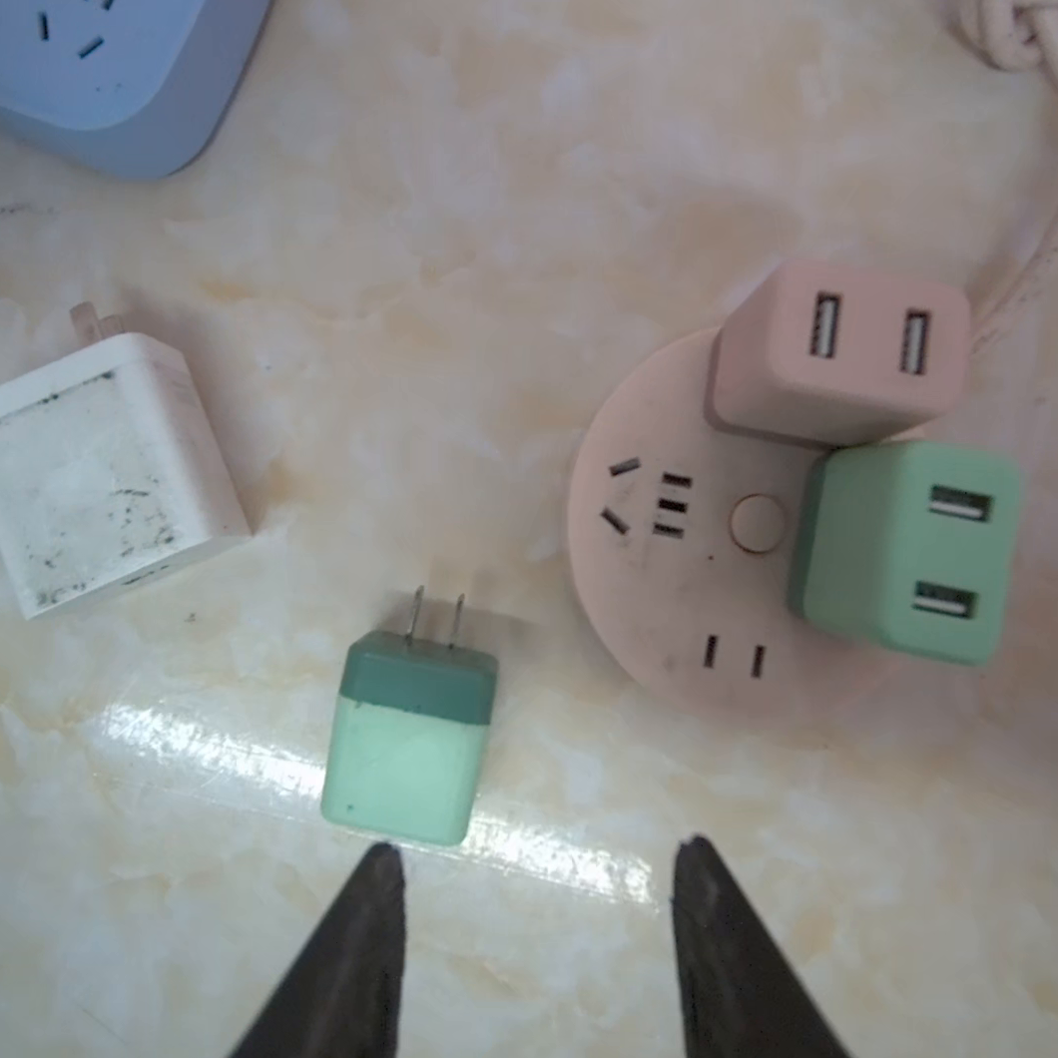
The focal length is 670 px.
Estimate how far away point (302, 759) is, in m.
0.202
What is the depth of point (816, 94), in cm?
21.1
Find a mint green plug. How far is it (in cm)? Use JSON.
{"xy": [909, 524], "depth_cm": 13.3}
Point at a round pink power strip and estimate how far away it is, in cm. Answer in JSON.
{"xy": [683, 499], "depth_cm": 17.8}
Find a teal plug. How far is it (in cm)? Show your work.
Location: (416, 690)
Edges: (338, 701), (487, 729)
Apparent size = √((487 − 338)² + (729 − 701)²) = 152 px
Actual size ≈ 4.0 cm
Depth = focal length × actual size ÷ apparent size = 670 × 4.0 ÷ 152 = 17.6 cm
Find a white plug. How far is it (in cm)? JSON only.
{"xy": [111, 503], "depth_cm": 17.3}
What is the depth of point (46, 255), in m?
0.206
